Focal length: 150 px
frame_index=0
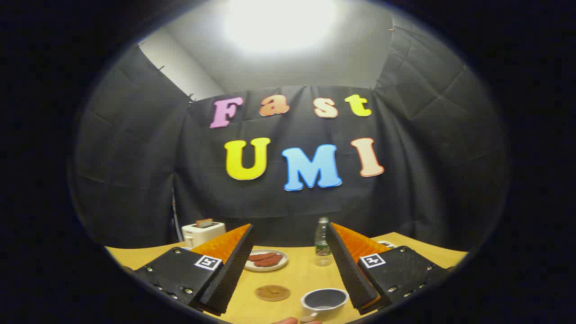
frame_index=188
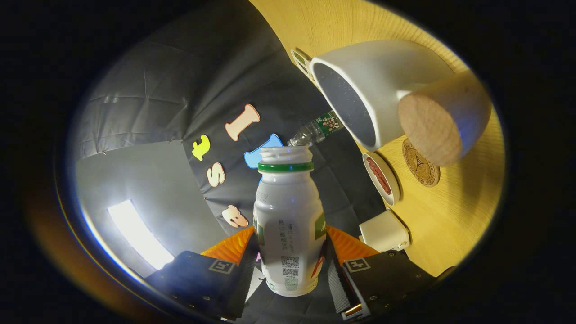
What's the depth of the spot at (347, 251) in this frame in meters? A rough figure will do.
0.08

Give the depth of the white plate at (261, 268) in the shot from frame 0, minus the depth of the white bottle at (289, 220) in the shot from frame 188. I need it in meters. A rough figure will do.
0.28

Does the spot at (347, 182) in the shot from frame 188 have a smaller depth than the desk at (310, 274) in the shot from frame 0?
No.

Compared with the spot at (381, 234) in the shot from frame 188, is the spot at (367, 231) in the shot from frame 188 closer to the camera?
No.

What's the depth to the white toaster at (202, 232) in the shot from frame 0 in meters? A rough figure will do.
0.41

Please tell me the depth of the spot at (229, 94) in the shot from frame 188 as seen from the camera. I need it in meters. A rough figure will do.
0.89

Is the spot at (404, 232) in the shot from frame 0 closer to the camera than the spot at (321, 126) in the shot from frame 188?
No.

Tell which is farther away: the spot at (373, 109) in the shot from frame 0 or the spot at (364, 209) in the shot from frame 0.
spot at (373, 109) in the shot from frame 0

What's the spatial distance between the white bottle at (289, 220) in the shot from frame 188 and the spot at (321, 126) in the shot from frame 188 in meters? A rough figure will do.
0.36

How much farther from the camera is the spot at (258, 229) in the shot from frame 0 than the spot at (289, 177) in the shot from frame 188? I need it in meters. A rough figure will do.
0.64

